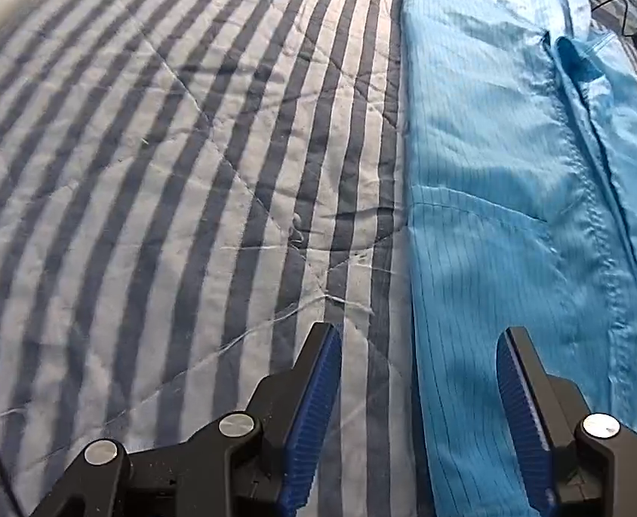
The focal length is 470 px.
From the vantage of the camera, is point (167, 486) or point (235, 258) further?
point (235, 258)

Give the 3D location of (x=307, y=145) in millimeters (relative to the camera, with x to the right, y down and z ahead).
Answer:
(-7, -63, 258)

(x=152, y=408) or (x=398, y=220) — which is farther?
(x=398, y=220)

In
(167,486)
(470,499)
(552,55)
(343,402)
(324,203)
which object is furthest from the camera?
(552,55)

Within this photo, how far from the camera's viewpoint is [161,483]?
7.3 cm

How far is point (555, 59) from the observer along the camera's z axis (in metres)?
0.356

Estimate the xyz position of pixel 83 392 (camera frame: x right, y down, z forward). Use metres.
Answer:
(-0.097, 0.054, 0.166)

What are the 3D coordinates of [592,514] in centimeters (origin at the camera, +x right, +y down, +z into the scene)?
(4.2, 4.4, 5.8)

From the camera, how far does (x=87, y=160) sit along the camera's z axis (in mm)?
214

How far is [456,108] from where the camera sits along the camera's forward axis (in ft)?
0.977

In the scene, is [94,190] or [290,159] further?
[290,159]

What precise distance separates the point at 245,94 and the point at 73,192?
0.385 ft

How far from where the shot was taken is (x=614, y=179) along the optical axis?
29.4cm

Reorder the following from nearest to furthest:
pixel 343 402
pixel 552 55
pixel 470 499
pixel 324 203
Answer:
pixel 470 499
pixel 343 402
pixel 324 203
pixel 552 55

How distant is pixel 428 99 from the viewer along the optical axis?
0.937ft

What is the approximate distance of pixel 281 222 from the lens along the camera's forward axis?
229mm

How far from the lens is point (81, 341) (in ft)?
0.575

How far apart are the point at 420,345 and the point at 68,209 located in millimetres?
177

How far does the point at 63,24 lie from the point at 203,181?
0.164 metres

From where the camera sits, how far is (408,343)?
0.712 feet

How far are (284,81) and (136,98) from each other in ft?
0.311

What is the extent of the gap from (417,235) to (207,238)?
0.338 feet

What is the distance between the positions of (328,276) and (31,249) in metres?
0.144
